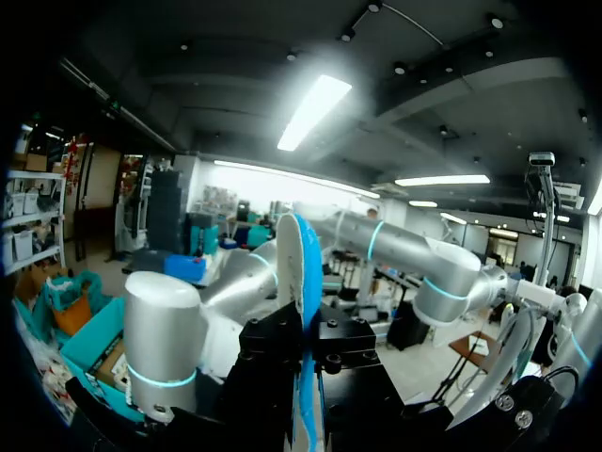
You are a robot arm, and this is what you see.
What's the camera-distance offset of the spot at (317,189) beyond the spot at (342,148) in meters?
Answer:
Roughly 1.13 m.
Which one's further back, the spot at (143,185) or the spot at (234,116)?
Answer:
The spot at (234,116).
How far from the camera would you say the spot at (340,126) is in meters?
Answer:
Roughly 2.99 m.
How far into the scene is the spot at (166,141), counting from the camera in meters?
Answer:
Roughly 3.40 m.
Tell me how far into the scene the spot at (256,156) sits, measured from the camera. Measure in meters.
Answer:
Roughly 4.52 m.
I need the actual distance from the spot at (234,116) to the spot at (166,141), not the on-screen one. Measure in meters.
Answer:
Roughly 1.82 m.
